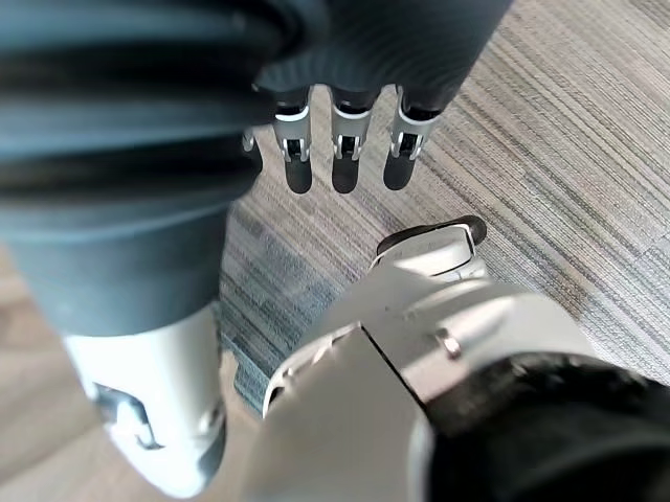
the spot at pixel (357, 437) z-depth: 0.105 metres
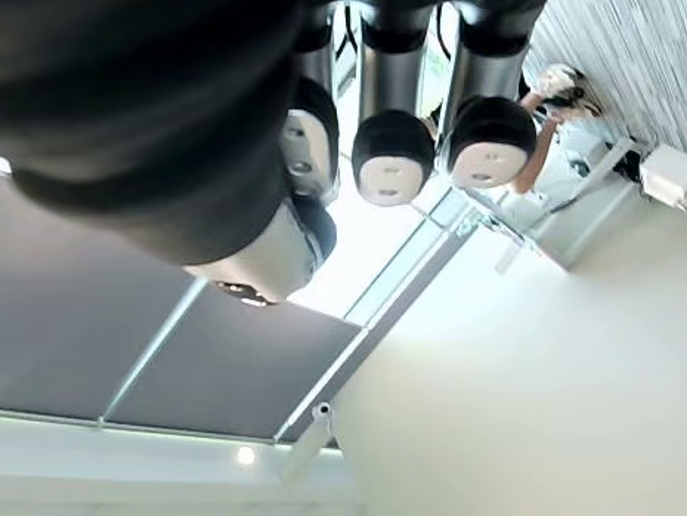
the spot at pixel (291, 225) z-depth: 0.106 metres
